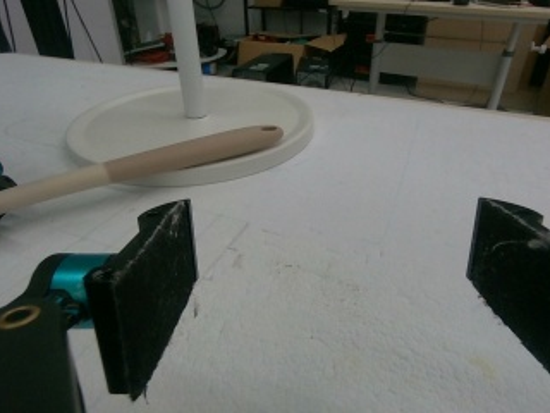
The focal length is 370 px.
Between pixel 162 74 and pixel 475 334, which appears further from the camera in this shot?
pixel 162 74

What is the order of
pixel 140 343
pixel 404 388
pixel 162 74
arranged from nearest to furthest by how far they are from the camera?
pixel 140 343 < pixel 404 388 < pixel 162 74

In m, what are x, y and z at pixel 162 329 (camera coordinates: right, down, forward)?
(-0.023, 0.025, 0.078)

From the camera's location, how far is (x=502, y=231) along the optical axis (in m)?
0.086

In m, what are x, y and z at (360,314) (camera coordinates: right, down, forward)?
(0.037, 0.047, 0.161)

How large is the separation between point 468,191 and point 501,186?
2.6 cm

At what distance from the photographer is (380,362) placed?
14.1cm

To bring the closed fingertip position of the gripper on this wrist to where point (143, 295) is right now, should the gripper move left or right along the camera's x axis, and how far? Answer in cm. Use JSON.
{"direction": "left", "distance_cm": 3.9}

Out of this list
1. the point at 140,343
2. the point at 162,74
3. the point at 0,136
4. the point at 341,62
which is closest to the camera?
the point at 140,343

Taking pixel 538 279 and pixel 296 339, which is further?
pixel 296 339

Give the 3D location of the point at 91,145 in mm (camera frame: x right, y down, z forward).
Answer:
(-137, -46, 287)

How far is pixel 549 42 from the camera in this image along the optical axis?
69.08 inches

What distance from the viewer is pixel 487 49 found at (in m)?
1.915

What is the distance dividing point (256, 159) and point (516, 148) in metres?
0.214

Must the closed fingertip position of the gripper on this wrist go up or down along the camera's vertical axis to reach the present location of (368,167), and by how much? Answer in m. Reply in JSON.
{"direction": "up", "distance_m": 0.035}

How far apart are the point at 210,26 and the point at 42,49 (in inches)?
88.01

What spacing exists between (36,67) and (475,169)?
0.580m

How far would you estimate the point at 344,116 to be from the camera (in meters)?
0.361

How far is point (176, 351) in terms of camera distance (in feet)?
0.485

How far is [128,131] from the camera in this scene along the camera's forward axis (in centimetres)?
30.8

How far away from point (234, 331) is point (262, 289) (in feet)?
0.083

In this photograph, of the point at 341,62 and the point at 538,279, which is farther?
the point at 341,62

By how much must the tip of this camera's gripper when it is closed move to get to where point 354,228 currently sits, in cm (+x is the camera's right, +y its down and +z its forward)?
(3.1, 0.6, 9.9)

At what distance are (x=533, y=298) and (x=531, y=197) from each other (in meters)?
0.197

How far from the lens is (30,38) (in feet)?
4.259

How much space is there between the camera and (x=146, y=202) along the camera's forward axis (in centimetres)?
23.8

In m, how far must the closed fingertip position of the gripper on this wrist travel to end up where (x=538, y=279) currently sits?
0.056
